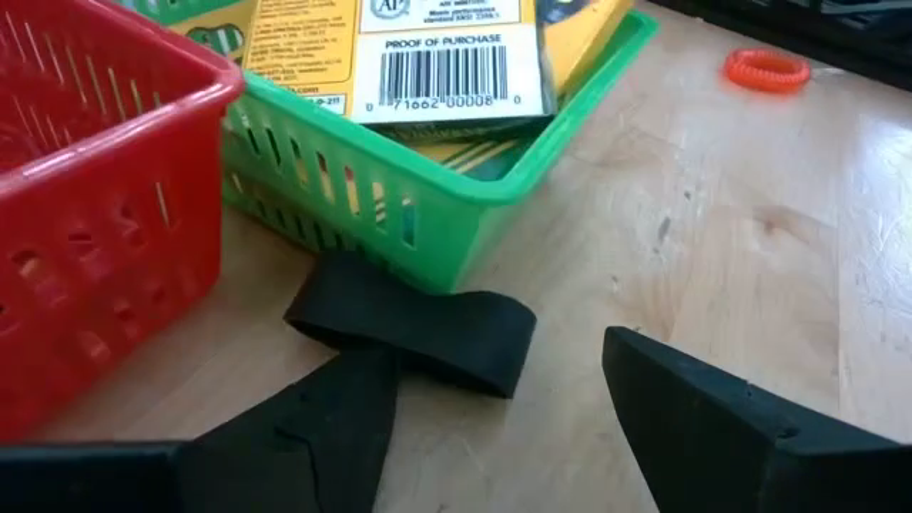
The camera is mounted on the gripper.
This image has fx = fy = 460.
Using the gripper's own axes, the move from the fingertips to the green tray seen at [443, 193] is 0.5 inches left, 1.6 inches up and 0.9 inches back.
